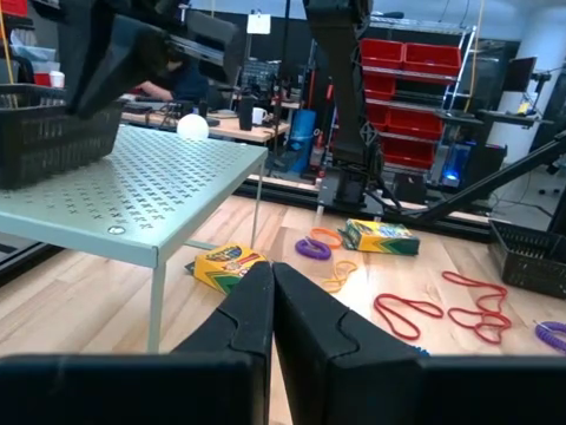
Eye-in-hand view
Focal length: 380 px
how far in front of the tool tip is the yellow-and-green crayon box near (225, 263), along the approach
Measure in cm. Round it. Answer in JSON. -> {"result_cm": 30}
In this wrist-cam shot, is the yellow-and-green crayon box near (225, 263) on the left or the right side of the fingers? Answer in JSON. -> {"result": "left"}
